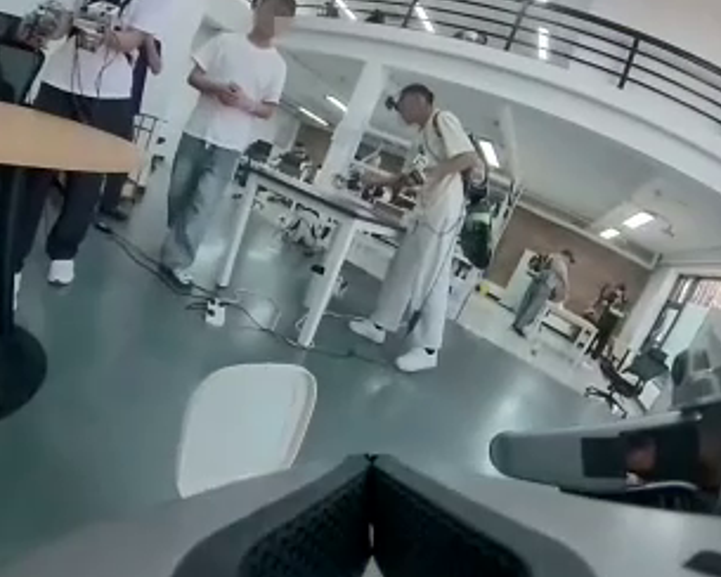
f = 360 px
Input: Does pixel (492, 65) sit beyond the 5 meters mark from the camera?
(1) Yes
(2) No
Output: (2) No
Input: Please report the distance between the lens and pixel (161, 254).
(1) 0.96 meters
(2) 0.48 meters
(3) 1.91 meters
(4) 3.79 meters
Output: (3) 1.91 meters
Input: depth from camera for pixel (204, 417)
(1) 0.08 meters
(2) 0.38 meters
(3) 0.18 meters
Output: (2) 0.38 meters
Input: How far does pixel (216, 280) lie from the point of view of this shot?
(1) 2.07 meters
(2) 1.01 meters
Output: (1) 2.07 meters
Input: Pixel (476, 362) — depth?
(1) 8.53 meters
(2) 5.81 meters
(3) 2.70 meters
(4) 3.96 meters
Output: (3) 2.70 meters
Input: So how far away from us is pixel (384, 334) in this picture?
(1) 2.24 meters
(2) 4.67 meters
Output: (1) 2.24 meters
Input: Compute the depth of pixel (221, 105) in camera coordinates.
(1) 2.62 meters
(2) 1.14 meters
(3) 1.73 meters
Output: (3) 1.73 meters
